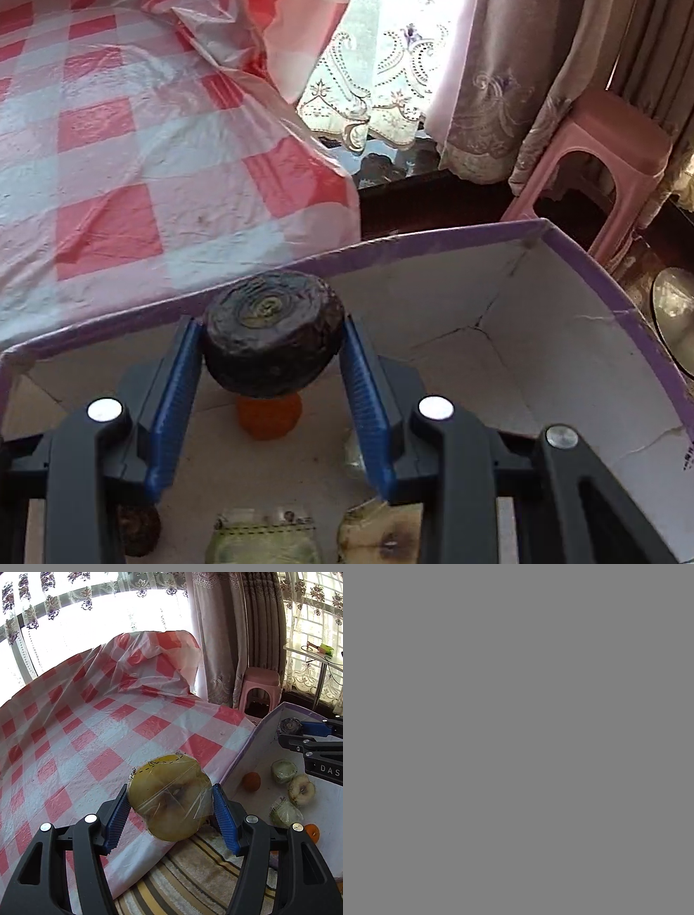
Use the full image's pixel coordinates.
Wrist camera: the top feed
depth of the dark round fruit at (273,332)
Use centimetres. 10.7
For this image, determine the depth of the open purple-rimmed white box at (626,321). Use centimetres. 20.8
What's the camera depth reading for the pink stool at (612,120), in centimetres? 82.3
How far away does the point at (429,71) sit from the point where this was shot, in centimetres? 100.1
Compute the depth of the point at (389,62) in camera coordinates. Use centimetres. 96.0
